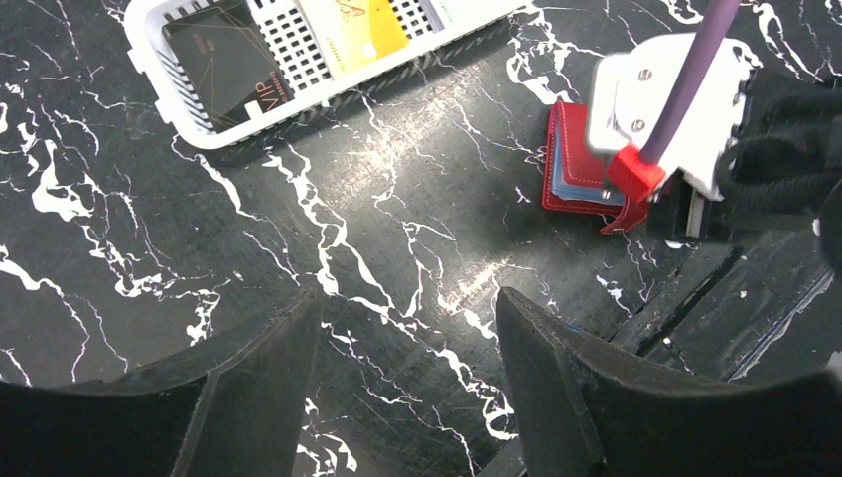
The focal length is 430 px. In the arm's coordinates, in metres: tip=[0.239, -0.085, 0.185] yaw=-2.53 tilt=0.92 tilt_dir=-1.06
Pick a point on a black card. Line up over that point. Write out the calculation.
Black card: pixel (224, 62)
Spot straight below the gripper: (379, 273)
Gap right in the image ≈ -0.106 m
Gap up in the image ≈ 0.144 m
Image right, in the arm's axes = (cos(yaw), sin(yaw)) = (cos(-2.53), sin(-2.53)) = (-0.819, -0.574)
Image up, in the arm's axes = (-sin(yaw), cos(yaw)) = (0.574, -0.819)
Move = gap right * image right + gap up * image up = -0.106 * (-0.819, -0.574) + 0.144 * (0.574, -0.819) = (0.169, -0.057) m
Target = tip + move = (0.239, -0.085) + (0.169, -0.057) = (0.408, -0.142) m
Distance to move = sqrt(0.169^2 + (-0.057)^2) = 0.178 m
Lined up before the move (within 0.02 m)? 0.178 >= 0.02, so no
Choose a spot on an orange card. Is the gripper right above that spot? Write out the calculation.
Orange card: pixel (352, 25)
Spot straight below the gripper: (379, 273)
Gap right in the image ≈ -0.020 m
Gap up in the image ≈ 0.172 m
Image right, in the arm's axes = (cos(yaw), sin(yaw)) = (cos(-2.53), sin(-2.53)) = (-0.819, -0.574)
Image up, in the arm's axes = (-sin(yaw), cos(yaw)) = (0.574, -0.819)
Move = gap right * image right + gap up * image up = -0.020 * (-0.819, -0.574) + 0.172 * (0.574, -0.819) = (0.115, -0.129) m
Target = tip + move = (0.239, -0.085) + (0.115, -0.129) = (0.354, -0.214) m
Distance to move = sqrt(0.115^2 + (-0.129)^2) = 0.173 m
Lined up (within 0.02 m)? 0.173 >= 0.02, so no
